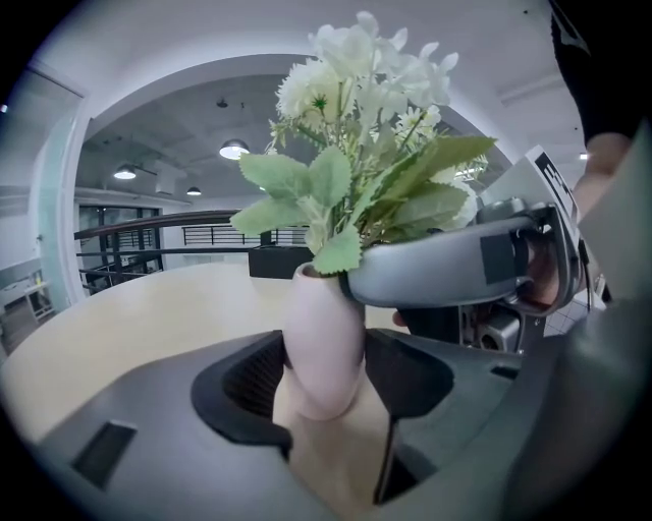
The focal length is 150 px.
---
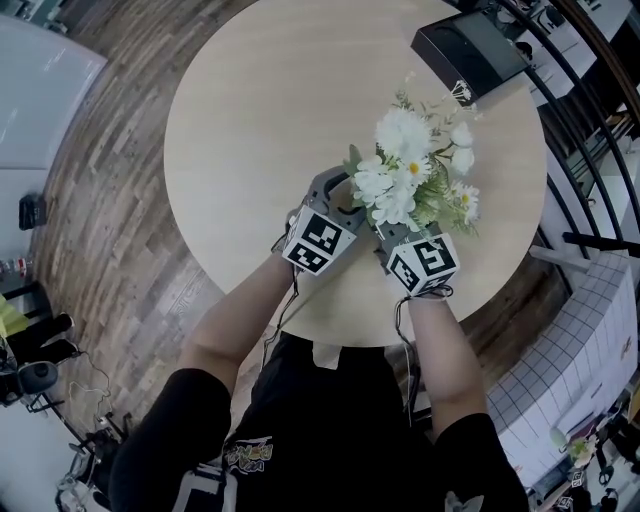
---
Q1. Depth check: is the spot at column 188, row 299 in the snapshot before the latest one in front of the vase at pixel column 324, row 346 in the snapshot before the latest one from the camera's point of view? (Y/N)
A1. N.

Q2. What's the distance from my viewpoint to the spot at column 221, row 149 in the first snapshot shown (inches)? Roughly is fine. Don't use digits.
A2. Seventy-one inches.

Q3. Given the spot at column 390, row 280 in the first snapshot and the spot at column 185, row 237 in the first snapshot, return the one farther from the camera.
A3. The spot at column 185, row 237 in the first snapshot.

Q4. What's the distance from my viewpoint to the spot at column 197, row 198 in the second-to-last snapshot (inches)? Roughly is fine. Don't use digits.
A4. One hundred seventy-two inches.

